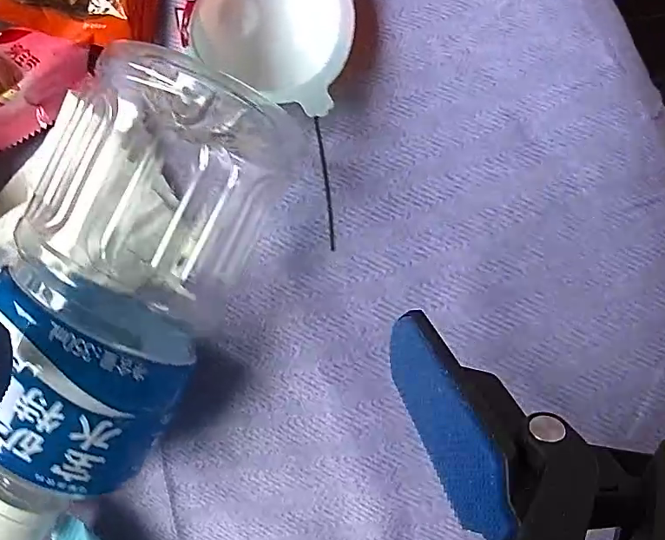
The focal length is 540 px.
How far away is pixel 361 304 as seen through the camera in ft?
0.541

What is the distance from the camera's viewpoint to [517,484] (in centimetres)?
7.7

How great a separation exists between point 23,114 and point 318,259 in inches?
4.92

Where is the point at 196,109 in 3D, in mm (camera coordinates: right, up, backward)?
(-34, 40, -127)

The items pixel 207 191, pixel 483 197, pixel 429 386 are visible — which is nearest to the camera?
pixel 429 386

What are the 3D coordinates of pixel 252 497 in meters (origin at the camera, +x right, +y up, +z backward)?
(-0.022, -0.075, -0.163)

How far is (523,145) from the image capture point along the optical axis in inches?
6.44

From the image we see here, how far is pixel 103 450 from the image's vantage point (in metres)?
0.122

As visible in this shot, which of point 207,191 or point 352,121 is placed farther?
point 352,121

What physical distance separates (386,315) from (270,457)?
0.058 meters

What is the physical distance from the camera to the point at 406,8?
17.4cm

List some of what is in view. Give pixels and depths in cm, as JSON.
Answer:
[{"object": "purple flowered cloth", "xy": [471, 139], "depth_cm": 16.6}, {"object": "blue label", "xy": [95, 390], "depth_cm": 11.7}]

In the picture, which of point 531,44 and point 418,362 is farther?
point 531,44

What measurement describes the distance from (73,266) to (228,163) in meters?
0.049

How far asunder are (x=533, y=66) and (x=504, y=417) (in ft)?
0.414

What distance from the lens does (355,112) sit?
172 mm

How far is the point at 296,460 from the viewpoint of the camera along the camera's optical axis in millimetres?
162

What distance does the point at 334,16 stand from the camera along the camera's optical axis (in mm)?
161
